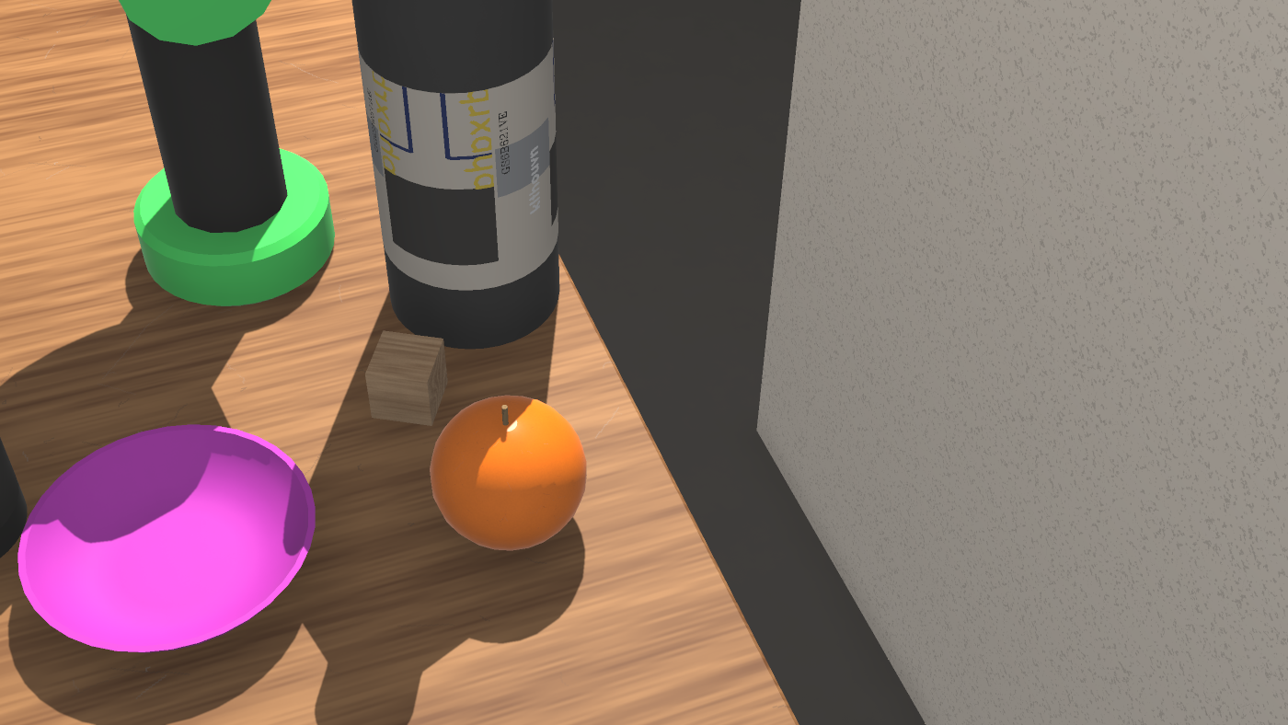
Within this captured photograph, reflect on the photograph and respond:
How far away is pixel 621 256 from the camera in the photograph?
184.4 centimetres

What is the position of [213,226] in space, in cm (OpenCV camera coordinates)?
(-21.7, -6.8, 79.0)

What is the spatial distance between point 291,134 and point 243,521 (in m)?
0.292

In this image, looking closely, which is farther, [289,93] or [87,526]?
[289,93]

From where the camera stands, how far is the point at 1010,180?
1037mm

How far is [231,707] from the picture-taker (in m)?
0.638

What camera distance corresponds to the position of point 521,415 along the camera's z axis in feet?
2.198

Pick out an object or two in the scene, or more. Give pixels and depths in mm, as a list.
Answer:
- cube (407, 378): 730 mm

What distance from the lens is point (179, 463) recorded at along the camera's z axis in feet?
2.339

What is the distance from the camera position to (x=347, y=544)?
69.8cm

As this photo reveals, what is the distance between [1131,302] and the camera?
3.076 ft

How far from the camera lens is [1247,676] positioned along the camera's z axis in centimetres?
91.6

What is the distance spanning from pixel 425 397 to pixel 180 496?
0.119m

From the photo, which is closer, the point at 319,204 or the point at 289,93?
the point at 319,204

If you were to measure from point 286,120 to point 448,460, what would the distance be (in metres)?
0.338

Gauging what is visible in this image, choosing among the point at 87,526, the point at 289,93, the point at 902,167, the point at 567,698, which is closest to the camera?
the point at 567,698

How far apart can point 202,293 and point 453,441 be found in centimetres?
20.3

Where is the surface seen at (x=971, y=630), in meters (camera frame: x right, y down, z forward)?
(0.264, 0.216, 1.263)
